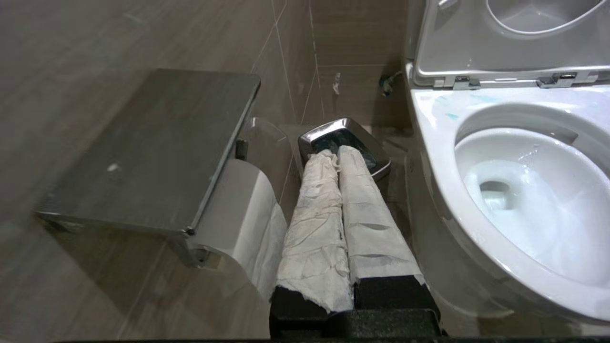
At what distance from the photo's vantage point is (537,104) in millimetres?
611

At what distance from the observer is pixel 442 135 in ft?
1.96

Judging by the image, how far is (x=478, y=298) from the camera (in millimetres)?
728

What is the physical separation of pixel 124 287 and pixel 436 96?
0.65 meters

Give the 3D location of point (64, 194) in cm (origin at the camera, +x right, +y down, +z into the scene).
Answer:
(-16.7, 1.4, 21.3)

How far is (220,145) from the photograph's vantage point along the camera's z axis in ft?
0.77

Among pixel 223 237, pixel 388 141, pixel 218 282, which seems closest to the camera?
pixel 223 237

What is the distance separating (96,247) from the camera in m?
0.25

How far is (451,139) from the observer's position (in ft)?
1.93

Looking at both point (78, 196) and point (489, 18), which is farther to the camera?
point (489, 18)

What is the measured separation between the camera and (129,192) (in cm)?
21.3

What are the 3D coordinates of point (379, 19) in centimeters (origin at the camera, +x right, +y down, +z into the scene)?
(22.1, -46.0, 91.4)

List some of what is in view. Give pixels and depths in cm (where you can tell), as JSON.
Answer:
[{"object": "flat metal cover", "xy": [157, 147], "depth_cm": 23.6}, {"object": "steel waste bin", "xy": [376, 159]}, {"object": "toilet paper roll", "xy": [243, 224], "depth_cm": 30.7}]

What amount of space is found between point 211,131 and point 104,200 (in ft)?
0.29

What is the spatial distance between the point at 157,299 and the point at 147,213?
0.567 feet

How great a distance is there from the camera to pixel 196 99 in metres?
0.27

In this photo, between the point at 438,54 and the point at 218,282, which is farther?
the point at 438,54

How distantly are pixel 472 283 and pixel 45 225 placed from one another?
0.71 meters
